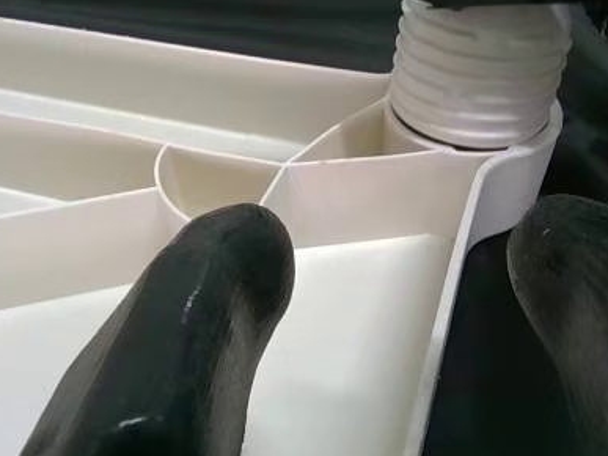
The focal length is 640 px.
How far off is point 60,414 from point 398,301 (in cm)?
11.6

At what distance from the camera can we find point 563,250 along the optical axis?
0.082 metres

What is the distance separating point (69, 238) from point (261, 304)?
4.14 inches

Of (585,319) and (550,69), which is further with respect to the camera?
(550,69)

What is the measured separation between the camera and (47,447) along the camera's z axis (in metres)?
0.061

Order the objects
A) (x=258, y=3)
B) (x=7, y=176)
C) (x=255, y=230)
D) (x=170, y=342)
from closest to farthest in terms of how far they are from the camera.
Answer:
(x=170, y=342) < (x=255, y=230) < (x=7, y=176) < (x=258, y=3)

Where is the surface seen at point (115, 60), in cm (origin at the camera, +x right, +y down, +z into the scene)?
(-7.0, -6.3, 24.2)

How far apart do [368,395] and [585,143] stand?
0.455ft

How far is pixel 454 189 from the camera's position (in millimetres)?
189

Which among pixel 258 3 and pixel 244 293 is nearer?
pixel 244 293

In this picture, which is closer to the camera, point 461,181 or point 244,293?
point 244,293

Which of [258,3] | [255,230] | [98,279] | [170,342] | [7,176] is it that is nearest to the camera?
[170,342]

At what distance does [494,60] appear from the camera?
0.590ft

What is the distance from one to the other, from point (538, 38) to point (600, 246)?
121 mm

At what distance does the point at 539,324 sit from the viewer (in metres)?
0.092

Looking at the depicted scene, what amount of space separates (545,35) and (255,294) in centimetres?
13.6

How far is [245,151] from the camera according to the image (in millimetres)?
242

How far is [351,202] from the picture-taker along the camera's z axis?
19.2cm

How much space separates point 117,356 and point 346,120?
16.8 centimetres

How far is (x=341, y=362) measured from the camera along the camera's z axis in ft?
0.498

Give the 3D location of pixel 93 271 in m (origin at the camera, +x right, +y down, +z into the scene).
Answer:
(-0.056, 0.012, 0.177)

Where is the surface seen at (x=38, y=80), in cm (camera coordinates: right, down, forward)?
(-10.5, -5.9, 25.9)

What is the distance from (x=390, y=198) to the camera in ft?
0.624
